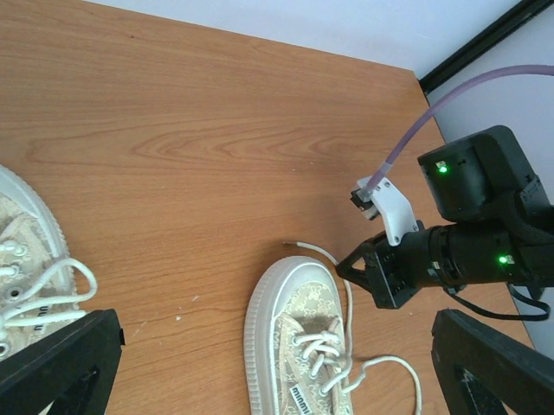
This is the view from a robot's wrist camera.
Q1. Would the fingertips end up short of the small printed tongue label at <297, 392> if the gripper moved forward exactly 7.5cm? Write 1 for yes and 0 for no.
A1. 1

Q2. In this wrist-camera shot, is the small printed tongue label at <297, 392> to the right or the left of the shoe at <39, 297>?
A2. right

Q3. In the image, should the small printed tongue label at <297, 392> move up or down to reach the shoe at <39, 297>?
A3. up

